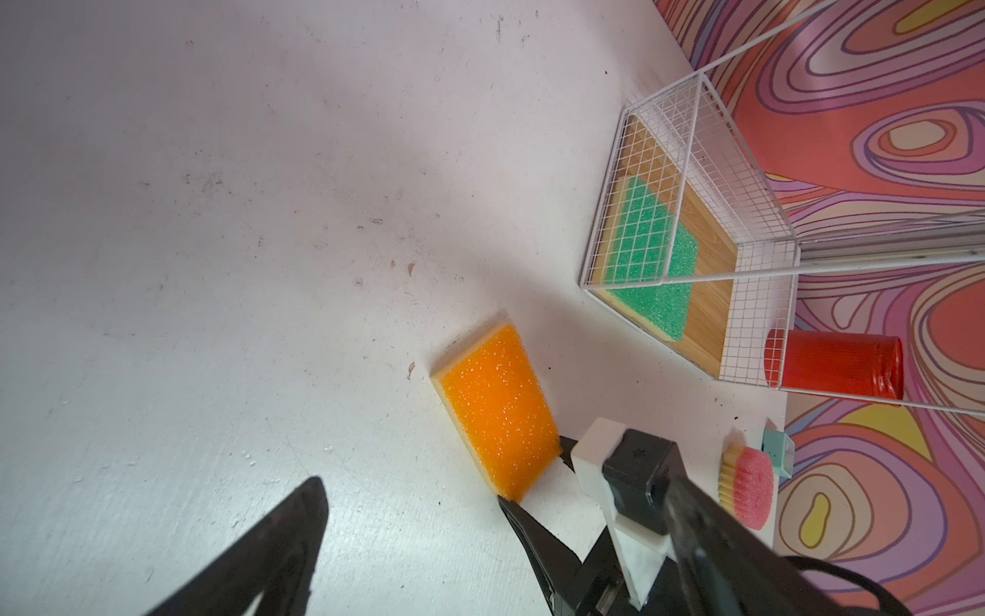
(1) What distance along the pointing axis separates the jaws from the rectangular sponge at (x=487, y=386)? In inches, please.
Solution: 5.3
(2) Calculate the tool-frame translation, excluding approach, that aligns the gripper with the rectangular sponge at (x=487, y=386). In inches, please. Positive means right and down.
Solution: -0.2, 2.9
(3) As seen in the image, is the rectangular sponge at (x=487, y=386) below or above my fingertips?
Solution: above
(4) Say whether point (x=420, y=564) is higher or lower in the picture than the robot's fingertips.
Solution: lower
